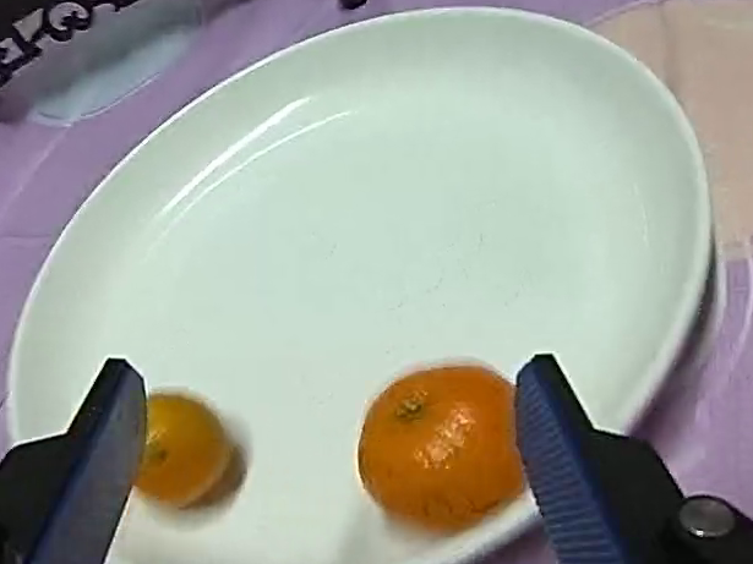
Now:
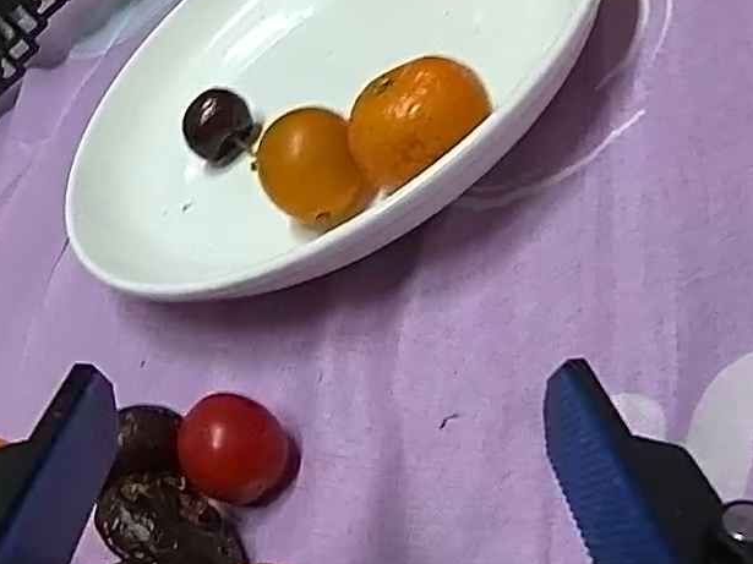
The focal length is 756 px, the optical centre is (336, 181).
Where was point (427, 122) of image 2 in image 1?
[459, 481]
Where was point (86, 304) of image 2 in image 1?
hidden
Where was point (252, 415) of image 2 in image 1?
out of view
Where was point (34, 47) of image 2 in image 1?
out of view
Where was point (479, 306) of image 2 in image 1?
out of view
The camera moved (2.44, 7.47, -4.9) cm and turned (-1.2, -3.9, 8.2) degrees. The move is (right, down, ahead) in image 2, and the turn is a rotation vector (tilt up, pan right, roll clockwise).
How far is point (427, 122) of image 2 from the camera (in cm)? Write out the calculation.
In image 1: (459, 481)
Lens distortion: too large to triangulate
Estimated depth ≈ 21.1 cm
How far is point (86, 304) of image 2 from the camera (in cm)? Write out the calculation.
In image 1: hidden, so can't triangulate
Estimated depth ≈ 32.1 cm
